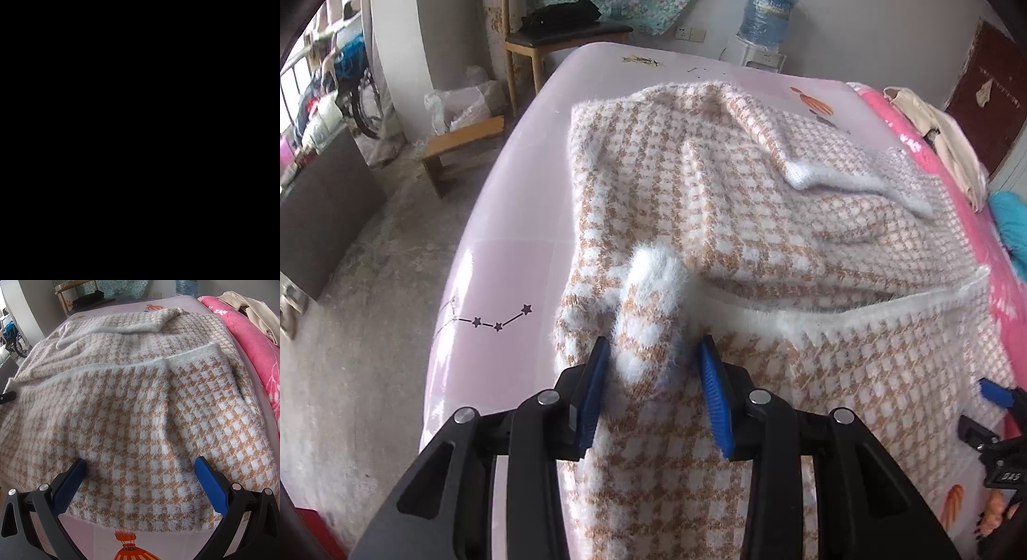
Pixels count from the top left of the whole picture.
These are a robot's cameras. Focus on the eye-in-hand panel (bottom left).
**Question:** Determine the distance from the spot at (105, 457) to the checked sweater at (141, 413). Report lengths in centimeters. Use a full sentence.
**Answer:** The actual distance between the spot at (105, 457) and the checked sweater at (141, 413) is close to 5.4cm.

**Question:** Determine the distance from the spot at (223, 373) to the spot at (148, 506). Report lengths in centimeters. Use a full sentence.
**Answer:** The actual distance between the spot at (223, 373) and the spot at (148, 506) is close to 14.8cm.

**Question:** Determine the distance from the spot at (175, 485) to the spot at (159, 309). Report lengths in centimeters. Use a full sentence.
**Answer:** The actual distance between the spot at (175, 485) and the spot at (159, 309) is close to 47.9cm.

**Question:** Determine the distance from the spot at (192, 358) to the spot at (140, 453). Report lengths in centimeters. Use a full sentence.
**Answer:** The actual distance between the spot at (192, 358) and the spot at (140, 453) is close to 11.3cm.

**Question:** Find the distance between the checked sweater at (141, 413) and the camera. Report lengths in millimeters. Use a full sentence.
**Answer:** In this image, the depth of the checked sweater at (141, 413) is roughly 133mm.

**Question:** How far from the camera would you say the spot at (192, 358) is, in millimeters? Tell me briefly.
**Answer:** The depth of the spot at (192, 358) is 127mm.

